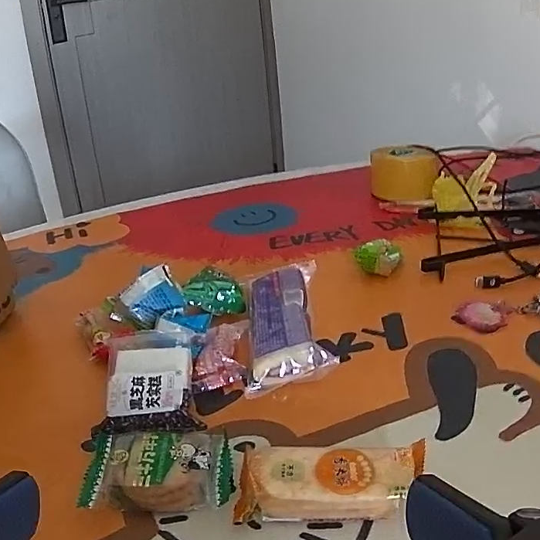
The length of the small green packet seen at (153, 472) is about 8.0 cm.
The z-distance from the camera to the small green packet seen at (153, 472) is 29.8 cm.
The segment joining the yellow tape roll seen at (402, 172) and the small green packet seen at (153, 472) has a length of 46.3 cm.
